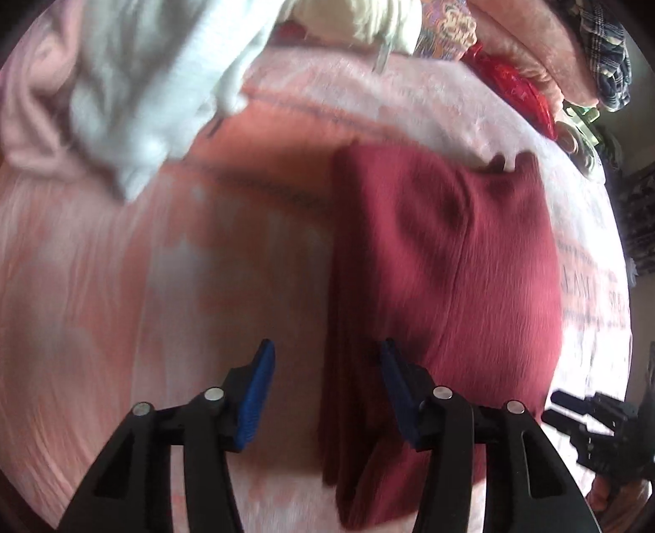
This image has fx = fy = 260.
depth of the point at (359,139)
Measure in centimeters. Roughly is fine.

23

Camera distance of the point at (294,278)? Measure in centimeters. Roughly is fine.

19

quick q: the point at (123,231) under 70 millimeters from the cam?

no

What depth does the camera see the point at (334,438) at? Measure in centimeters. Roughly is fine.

15

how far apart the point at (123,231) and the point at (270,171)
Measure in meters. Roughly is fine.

0.14

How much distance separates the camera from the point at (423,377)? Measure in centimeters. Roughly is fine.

9

